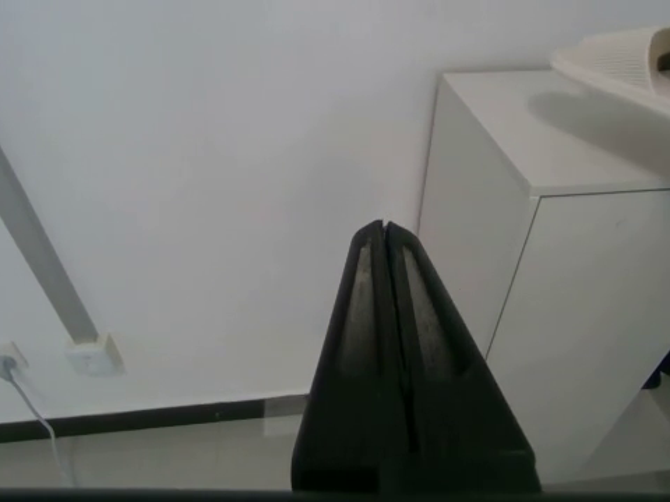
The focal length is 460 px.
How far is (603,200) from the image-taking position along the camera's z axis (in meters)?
0.355

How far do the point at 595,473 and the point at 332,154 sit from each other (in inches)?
28.73

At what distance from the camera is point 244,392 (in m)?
0.953

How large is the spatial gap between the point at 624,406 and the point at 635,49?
0.496 meters

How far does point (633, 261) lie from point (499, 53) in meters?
0.304

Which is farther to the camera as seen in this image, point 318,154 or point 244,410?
point 244,410

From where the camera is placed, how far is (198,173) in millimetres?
621

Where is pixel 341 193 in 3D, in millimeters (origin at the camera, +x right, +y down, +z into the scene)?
(9, -84, 663)

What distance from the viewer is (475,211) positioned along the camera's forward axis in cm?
47.0

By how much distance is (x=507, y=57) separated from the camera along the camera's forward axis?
561 mm

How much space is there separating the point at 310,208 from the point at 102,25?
332 millimetres

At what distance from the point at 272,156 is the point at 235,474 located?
0.673 metres

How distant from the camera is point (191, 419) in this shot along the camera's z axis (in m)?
0.978

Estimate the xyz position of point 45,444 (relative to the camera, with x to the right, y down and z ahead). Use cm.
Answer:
(-61.4, 41.0, 97.0)

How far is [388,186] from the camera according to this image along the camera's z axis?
665 millimetres

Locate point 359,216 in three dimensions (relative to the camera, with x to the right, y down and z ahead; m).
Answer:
(0.037, -0.052, 0.694)

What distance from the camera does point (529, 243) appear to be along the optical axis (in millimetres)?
375

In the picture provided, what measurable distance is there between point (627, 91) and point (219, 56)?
0.415 m

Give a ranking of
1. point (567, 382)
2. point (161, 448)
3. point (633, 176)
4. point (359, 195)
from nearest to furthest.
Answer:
1. point (633, 176)
2. point (567, 382)
3. point (359, 195)
4. point (161, 448)

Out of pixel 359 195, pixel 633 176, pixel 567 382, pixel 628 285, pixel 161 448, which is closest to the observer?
pixel 633 176

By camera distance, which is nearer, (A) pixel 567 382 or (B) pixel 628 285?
(B) pixel 628 285

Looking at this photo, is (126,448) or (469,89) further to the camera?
(126,448)

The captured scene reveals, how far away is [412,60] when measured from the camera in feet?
1.815
